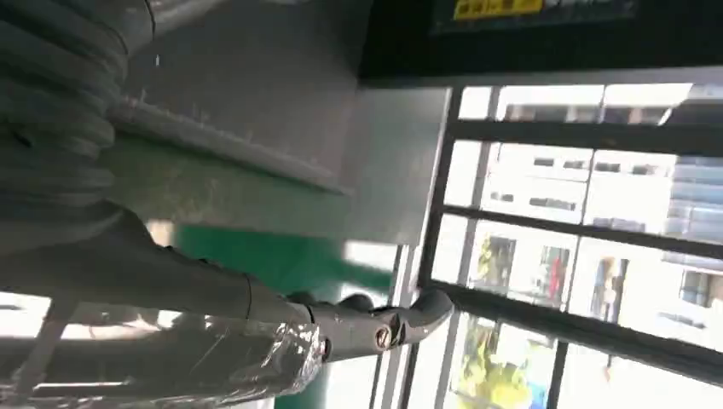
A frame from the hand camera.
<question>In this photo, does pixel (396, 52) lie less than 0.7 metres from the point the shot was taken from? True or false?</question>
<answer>true</answer>
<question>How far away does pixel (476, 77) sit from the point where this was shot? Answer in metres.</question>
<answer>The depth is 0.413 metres.</answer>
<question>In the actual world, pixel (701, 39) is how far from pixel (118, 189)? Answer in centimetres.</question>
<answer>Best guess: 50.0 centimetres.</answer>
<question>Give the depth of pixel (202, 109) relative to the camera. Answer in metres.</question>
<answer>Roughly 0.299 metres from the viewpoint.</answer>
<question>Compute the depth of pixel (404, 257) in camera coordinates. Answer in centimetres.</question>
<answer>The camera is 89.5 centimetres from pixel (404, 257).</answer>
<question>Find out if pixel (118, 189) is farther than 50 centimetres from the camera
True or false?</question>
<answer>false</answer>
